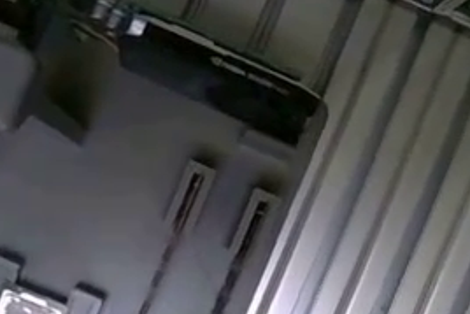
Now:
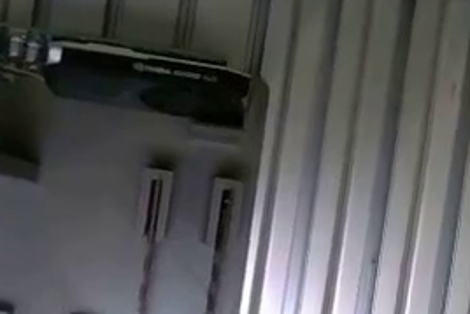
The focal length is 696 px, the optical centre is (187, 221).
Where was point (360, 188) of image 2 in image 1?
[390, 234]
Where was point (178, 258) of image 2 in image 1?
[197, 256]
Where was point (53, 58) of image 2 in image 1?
[134, 30]
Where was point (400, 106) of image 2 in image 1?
[449, 165]
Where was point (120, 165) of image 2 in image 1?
[164, 151]
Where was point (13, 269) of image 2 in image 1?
[34, 224]
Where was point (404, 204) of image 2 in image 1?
[428, 260]
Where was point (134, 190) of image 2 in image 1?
[173, 179]
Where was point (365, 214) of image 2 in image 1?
[388, 261]
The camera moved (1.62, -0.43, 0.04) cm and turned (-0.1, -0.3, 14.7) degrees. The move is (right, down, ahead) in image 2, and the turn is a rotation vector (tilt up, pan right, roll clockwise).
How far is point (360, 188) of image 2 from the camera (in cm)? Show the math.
Same point in image 1: (390, 234)
Lens distortion: small
Without the rotation = (390, 234) rotated by (0.1, 0.3, -14.7) degrees = (390, 180)
Parallax in x = 390 - 360 = 30 px
Pixels from centre = 390 - 187 = 203 px
Depth = (focal length * move right - pixels from centre * move ahead) / parallax = (696 * 1.62 - 203 * 0.04) / 30 = (1127.52 - 8.12) / 30 = 1119.4 / 30 = 37.3 cm
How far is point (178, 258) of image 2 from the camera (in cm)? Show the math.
Same point in image 1: (197, 256)
Lens distortion: small
Without the rotation = (197, 256) rotated by (0.1, 0.3, -14.7) degrees = (209, 251)
Parallax in x = 209 - 178 = 31 px
Pixels from centre = 209 - 187 = 22 px
Depth = (focal length * move right - pixels from centre * move ahead) / parallax = (696 * 1.62 - 22 * 0.04) / 31 = (1127.52 - 0.88) / 31 = 1126.64 / 31 = 36.3 cm
